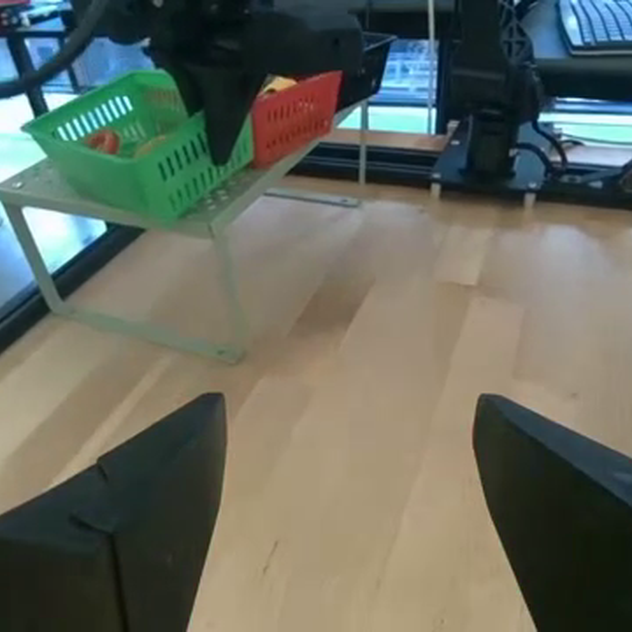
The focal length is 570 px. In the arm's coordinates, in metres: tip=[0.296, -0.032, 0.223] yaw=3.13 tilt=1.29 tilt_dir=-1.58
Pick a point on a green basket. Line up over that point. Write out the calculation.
Green basket: pixel (153, 185)
Going straight down, the gripper lands: below the picture
Error right in the picture ≈ -0.104 m
Error up in the picture ≈ 0.267 m
Picture right, in the arm's axes = (cos(yaw), sin(yaw)) = (cos(3.13), sin(3.13)) = (-1.000, 0.012)
Picture up, in the arm's axes = (-sin(yaw), cos(yaw)) = (-0.012, -1.000)
Move = error right × picture right + error up × picture up = -0.104 × (-1.000, 0.012) + 0.267 × (-0.012, -1.000) = (0.101, -0.268) m
Target = tip + move = (0.296, -0.032) + (0.101, -0.268) = (0.397, -0.300) m
Length of the move = √(0.101² + (-0.268)²) = 0.286 m
Already lined up (within 0.02 m)? 0.286 ≥ 0.02, so no
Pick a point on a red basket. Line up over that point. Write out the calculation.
Red basket: pixel (294, 113)
Going straight down, the gripper lands: below the picture
Error right in the picture ≈ -0.013 m
Error up in the picture ≈ 0.380 m
Picture right, in the arm's axes = (cos(yaw), sin(yaw)) = (cos(3.13), sin(3.13)) = (-1.000, 0.012)
Picture up, in the arm's axes = (-sin(yaw), cos(yaw)) = (-0.012, -1.000)
Move = error right × picture right + error up × picture up = -0.013 × (-1.000, 0.012) + 0.380 × (-0.012, -1.000) = (0.008, -0.380) m
Target = tip + move = (0.296, -0.032) + (0.008, -0.380) = (0.304, -0.412) m
Length of the move = √(0.008² + (-0.380)²) = 0.380 m
Already lined up (within 0.02 m)? 0.380 ≥ 0.02, so no
